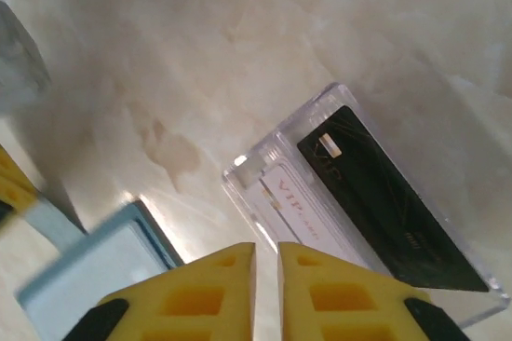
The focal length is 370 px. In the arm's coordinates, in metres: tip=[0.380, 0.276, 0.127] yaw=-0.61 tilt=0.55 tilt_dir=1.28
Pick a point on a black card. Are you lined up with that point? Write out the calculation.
Black card: at (371, 191)
Where the gripper would land: (300, 206)
Gap right in the picture: about 0.031 m
Gap up in the picture: about 0.011 m
Picture right, in the arm's axes = (cos(yaw), sin(yaw)) = (cos(-0.61), sin(-0.61)) = (0.820, -0.573)
Picture up, in the arm's axes = (-sin(yaw), cos(yaw)) = (0.573, 0.820)
Move = gap right * picture right + gap up * picture up = 0.031 * (0.820, -0.573) + 0.011 * (0.573, 0.820) = (0.032, -0.009) m
New position = tip + move = (0.380, 0.276) + (0.032, -0.009) = (0.412, 0.267) m
Length of the move = sqrt(0.032^2 + (-0.009)^2) = 0.033 m
Lined up (within 0.02 m)? 0.033 >= 0.02, so no
